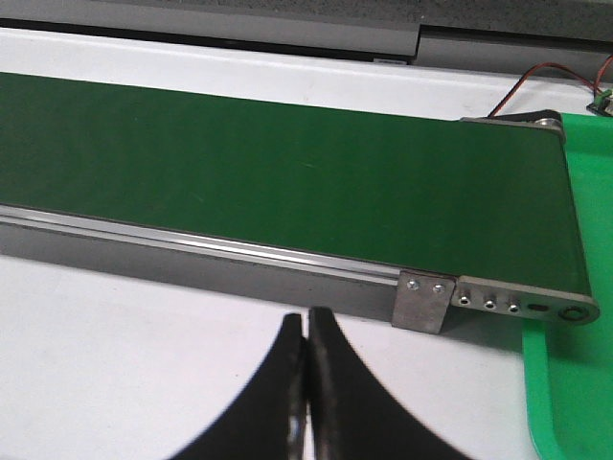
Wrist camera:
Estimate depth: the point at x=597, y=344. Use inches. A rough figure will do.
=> 12 inches
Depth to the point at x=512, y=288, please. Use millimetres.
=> 273 millimetres
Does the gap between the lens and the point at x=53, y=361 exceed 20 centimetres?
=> Yes
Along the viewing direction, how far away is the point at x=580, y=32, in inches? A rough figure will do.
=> 17 inches
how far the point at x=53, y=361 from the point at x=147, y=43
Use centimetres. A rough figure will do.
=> 38 centimetres
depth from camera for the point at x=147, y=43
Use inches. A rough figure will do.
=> 22 inches
